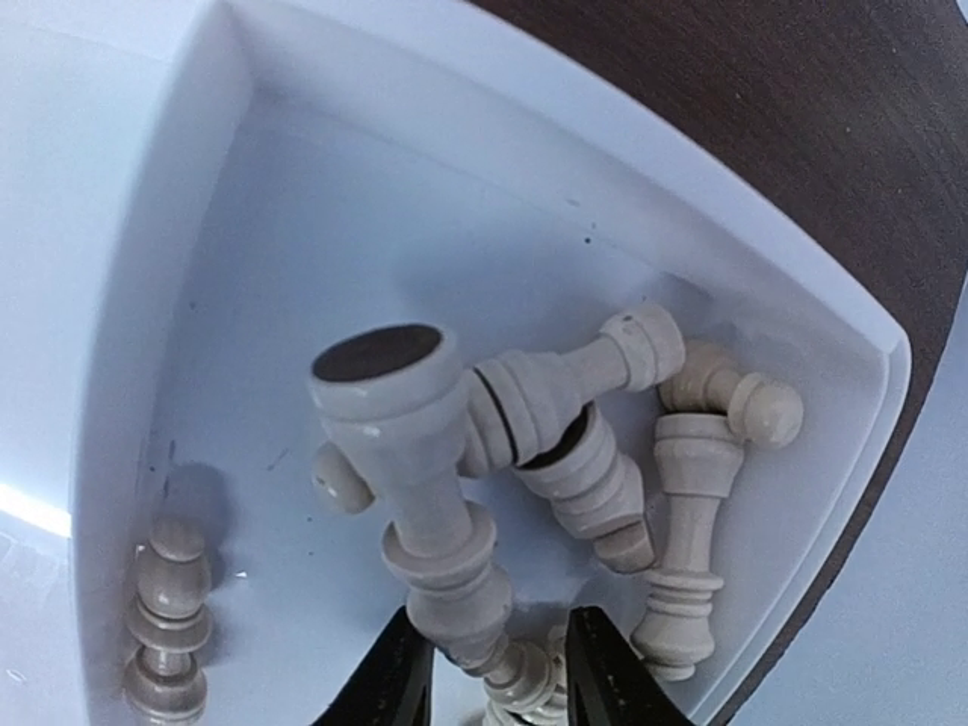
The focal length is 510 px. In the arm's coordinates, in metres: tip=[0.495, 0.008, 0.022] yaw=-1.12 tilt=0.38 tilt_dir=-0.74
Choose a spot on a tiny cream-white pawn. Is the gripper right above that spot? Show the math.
Tiny cream-white pawn: at (698, 446)
Where the gripper would land: (499, 633)
Error right in the image ≈ 0.033 m
Error up in the image ≈ 0.039 m
Image right, in the arm's axes = (cos(yaw), sin(yaw)) = (cos(-1.12), sin(-1.12)) = (0.436, -0.900)
Image up, in the arm's axes = (-sin(yaw), cos(yaw)) = (0.900, 0.436)
Move = error right × image right + error up × image up = 0.033 × (0.436, -0.900) + 0.039 × (0.900, 0.436) = (0.049, -0.013) m
Goal = tip + move = (0.495, 0.008) + (0.049, -0.013) = (0.544, -0.005) m
Length of the move = √(0.049² + (-0.013)²) = 0.051 m
Lined up (within 0.02 m)? 0.051 ≥ 0.02, so no
